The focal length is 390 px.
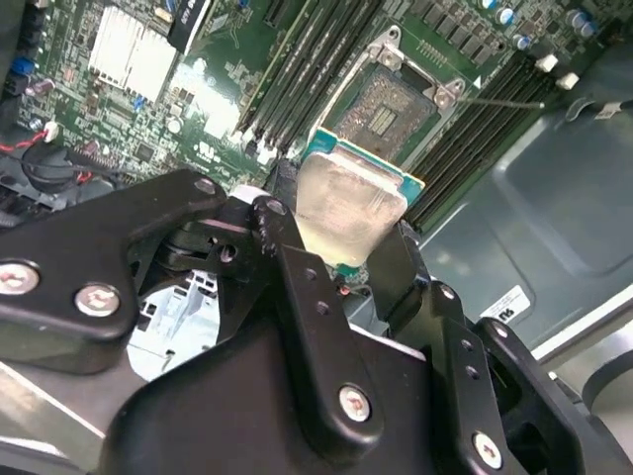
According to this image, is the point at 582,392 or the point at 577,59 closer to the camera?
the point at 577,59

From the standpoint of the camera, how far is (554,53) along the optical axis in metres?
0.24

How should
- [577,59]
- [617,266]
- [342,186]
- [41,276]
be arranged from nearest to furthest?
[41,276]
[342,186]
[617,266]
[577,59]

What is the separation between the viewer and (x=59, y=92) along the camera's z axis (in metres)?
0.26

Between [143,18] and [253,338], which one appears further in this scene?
[143,18]

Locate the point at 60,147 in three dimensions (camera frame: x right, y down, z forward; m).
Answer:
(-0.184, -0.064, 0.282)

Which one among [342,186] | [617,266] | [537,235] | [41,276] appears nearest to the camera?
[41,276]

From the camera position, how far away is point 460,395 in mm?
76

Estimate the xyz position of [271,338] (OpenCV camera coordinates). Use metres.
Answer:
(-0.008, 0.020, 0.075)

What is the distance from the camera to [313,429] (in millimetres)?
59

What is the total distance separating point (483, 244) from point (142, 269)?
233mm

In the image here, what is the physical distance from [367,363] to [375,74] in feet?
0.71

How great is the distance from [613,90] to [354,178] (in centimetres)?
19.8

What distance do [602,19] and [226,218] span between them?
269mm

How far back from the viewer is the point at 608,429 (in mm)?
320

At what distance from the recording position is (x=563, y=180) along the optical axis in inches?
9.28

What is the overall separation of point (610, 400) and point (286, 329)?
359mm

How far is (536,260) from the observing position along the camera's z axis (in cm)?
22.2

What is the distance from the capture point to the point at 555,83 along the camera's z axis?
248 millimetres

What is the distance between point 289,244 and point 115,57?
219 millimetres

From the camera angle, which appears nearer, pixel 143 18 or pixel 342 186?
pixel 342 186

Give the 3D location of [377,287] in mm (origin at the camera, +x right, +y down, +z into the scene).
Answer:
(23, 19, 143)

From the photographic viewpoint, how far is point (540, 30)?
0.24 meters
